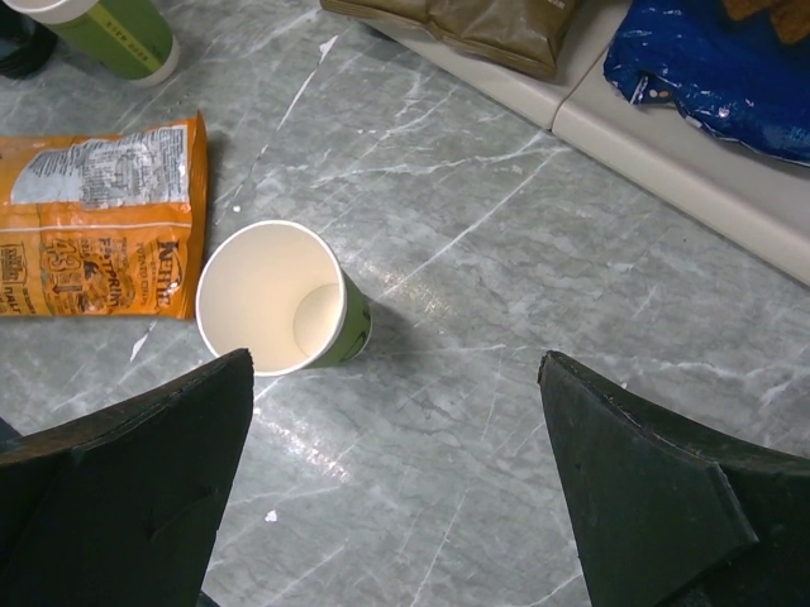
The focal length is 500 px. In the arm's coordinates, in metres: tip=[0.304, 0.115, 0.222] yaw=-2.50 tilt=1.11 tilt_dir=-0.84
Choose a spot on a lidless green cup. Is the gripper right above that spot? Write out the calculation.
Lidless green cup: pixel (122, 32)
Going straight down, the gripper lands at: (467, 393)
Error right in the image ≈ -0.270 m
Error up in the image ≈ 0.292 m
Image right, in the arm's axes = (cos(yaw), sin(yaw)) = (cos(-2.50), sin(-2.50)) = (-0.801, -0.598)
Image up, in the arm's axes = (-sin(yaw), cos(yaw)) = (0.598, -0.801)
Move = error right × image right + error up × image up = -0.270 × (-0.801, -0.598) + 0.292 × (0.598, -0.801) = (0.391, -0.072) m
Target = tip + move = (0.304, 0.115) + (0.391, -0.072) = (0.695, 0.043) m
Length of the move = √(0.391² + (-0.072)²) = 0.398 m
Lined up (within 0.02 m)? 0.398 ≥ 0.02, so no
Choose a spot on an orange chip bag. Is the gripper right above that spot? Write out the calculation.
Orange chip bag: pixel (103, 214)
Going straight down, the gripper lands at: (467, 393)
Error right in the image ≈ -0.288 m
Error up in the image ≈ 0.144 m
Image right, in the arm's axes = (cos(yaw), sin(yaw)) = (cos(-2.50), sin(-2.50)) = (-0.801, -0.598)
Image up, in the arm's axes = (-sin(yaw), cos(yaw)) = (0.598, -0.801)
Move = error right × image right + error up × image up = -0.288 × (-0.801, -0.598) + 0.144 × (0.598, -0.801) = (0.317, 0.057) m
Target = tip + move = (0.304, 0.115) + (0.317, 0.057) = (0.621, 0.172) m
Length of the move = √(0.317² + 0.057²) = 0.322 m
Lined up (within 0.02 m)? 0.322 ≥ 0.02, so no
